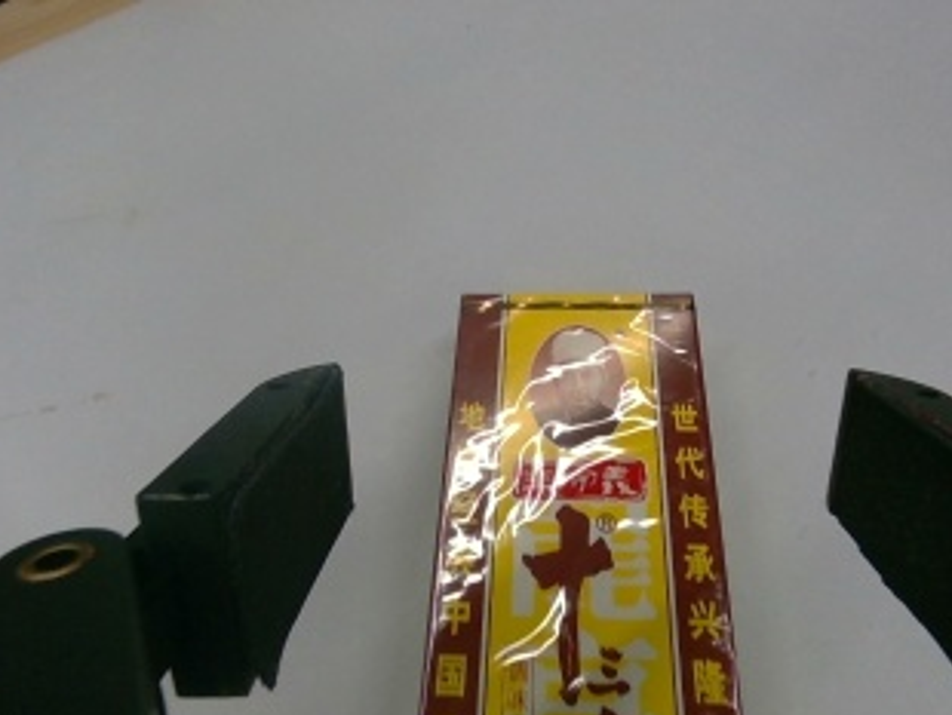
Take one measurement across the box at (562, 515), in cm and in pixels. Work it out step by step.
True size ≈ 5.6 cm
Edges: (443, 515), (717, 515)
Size in the image = 717 - 443 = 274 px
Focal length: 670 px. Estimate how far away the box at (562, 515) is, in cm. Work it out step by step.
Distance = focal length * true size / size in the image = 670 * 5.6 / 274 = 13.7 cm
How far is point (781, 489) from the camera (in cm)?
16.4
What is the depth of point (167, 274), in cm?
20.8
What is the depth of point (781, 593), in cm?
15.1
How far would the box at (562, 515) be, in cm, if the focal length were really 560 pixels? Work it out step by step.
Distance = focal length * true size / size in the image = 560 * 5.6 / 274 = 11.4 cm
